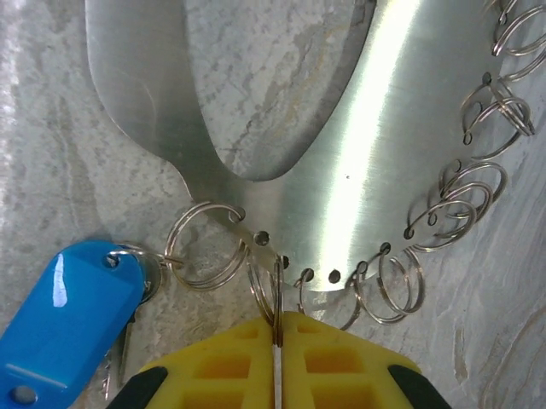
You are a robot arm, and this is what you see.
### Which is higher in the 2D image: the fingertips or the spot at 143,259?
the spot at 143,259

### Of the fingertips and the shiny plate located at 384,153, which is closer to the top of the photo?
the shiny plate located at 384,153

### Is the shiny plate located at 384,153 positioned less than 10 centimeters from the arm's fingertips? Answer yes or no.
yes

